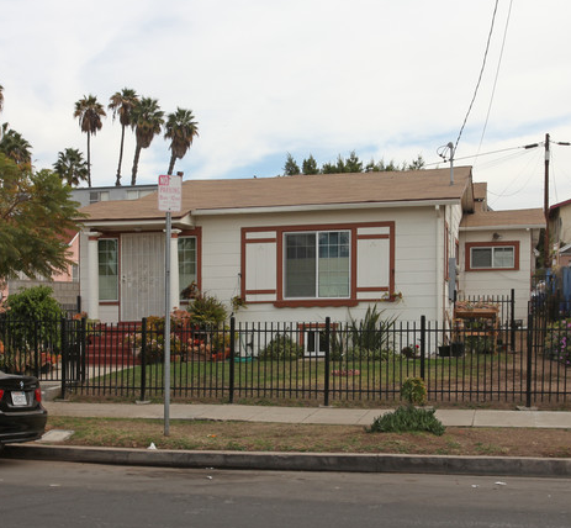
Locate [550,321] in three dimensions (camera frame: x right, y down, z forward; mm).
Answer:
(7468, 1615, 22181)

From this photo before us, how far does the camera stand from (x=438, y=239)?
18.6 m

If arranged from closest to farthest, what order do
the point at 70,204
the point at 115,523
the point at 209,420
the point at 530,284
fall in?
the point at 115,523 < the point at 209,420 < the point at 70,204 < the point at 530,284

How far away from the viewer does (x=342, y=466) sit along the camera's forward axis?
9.13 m

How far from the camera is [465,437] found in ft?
32.6

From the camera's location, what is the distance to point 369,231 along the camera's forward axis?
19201mm

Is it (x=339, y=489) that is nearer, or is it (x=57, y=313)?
(x=339, y=489)

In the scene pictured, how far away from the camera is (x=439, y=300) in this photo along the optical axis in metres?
18.8

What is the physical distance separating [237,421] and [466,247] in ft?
54.8

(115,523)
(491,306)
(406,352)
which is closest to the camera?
(115,523)

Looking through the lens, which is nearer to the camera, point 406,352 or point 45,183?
point 45,183

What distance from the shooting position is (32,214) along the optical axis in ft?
43.9

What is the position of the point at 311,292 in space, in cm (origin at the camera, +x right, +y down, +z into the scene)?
(64, 72, 1965)

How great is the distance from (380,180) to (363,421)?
11211mm

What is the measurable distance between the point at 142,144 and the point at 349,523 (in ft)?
169

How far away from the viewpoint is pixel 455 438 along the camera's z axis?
9823 millimetres

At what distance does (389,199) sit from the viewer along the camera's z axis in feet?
61.4

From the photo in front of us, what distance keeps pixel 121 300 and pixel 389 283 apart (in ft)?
22.9

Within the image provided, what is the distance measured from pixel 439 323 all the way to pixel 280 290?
157 inches

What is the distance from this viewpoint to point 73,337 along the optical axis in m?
15.2

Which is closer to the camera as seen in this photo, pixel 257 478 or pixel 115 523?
pixel 115 523

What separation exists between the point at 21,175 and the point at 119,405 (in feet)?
13.7

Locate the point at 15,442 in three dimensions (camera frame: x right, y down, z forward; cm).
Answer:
(-309, 204, 919)
